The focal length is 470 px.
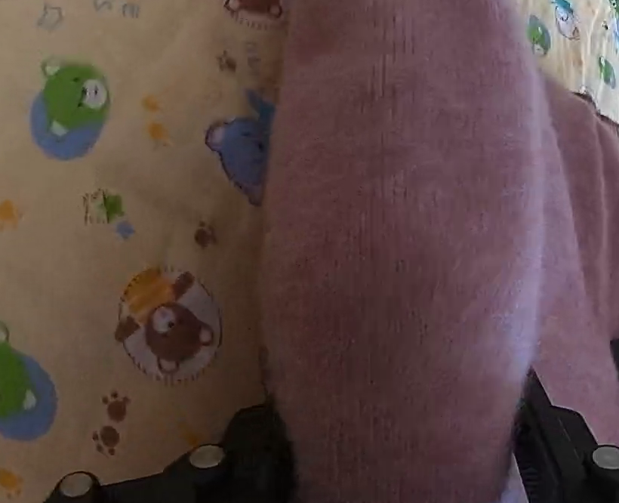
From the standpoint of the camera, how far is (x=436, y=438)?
0.258ft

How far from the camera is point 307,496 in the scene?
0.084 meters

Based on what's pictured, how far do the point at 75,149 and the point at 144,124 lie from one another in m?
0.020

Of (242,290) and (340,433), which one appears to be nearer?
(340,433)

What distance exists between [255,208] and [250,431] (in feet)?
0.198

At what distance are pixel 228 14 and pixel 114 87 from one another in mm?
40

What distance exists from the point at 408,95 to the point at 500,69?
27 mm

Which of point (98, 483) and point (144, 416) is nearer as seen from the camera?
point (98, 483)

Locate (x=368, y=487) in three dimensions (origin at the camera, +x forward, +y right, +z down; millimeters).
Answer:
(79, 9, 44)

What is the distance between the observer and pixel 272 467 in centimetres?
8.1

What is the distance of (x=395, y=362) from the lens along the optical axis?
0.265 feet

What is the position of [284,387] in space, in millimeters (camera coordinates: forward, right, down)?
(92, -6, 27)

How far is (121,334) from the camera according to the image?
104 mm

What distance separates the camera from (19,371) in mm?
88

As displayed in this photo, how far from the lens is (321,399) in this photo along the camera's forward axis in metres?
0.085

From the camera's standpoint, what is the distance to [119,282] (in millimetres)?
106

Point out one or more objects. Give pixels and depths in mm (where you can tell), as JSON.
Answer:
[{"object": "yellow bear-print sheet", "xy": [2, 81]}, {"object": "mauve knitted garment", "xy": [410, 194], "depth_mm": 85}]
